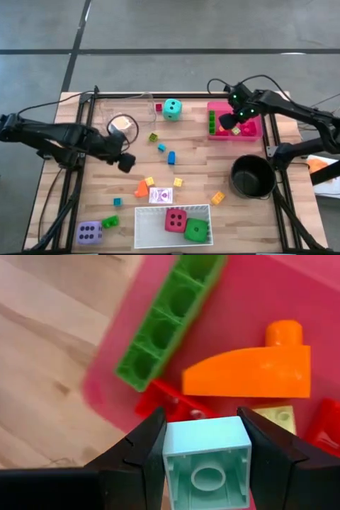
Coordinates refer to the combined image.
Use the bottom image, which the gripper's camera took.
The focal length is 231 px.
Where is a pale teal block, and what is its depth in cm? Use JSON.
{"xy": [207, 457], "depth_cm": 8.6}
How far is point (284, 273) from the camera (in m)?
0.19
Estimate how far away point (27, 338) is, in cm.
25.4
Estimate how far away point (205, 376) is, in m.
0.18
